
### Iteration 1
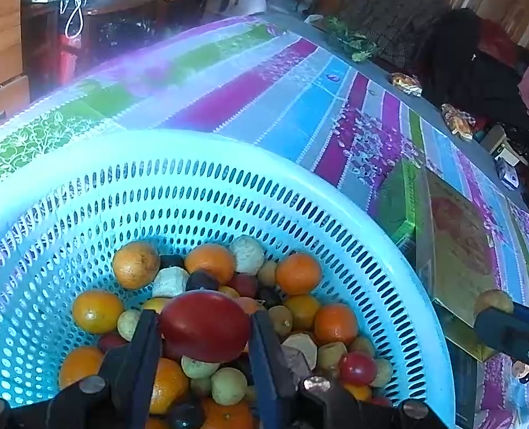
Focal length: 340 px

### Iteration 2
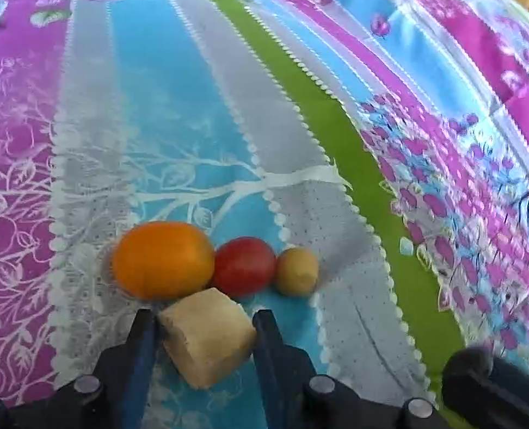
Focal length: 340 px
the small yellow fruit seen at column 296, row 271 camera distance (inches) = 5.7
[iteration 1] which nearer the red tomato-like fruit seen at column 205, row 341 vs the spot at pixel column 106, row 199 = red tomato-like fruit seen at column 205, row 341
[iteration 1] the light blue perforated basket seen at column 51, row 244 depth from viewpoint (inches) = 7.6
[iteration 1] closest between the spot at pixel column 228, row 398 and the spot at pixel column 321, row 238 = spot at pixel column 228, row 398
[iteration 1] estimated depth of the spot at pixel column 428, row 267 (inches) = 11.4
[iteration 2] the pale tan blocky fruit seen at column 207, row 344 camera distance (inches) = 3.8
